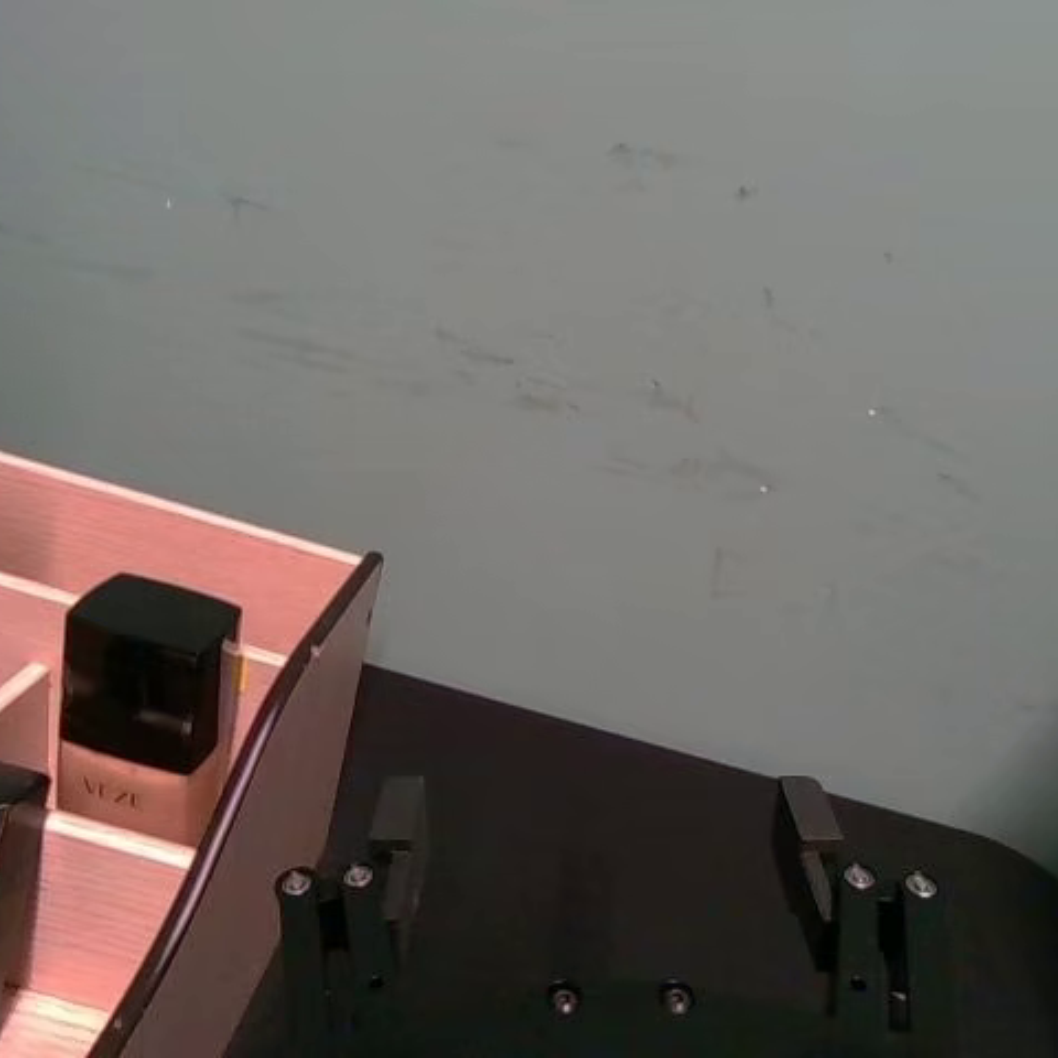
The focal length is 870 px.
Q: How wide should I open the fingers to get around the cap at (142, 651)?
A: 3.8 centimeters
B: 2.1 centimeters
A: A
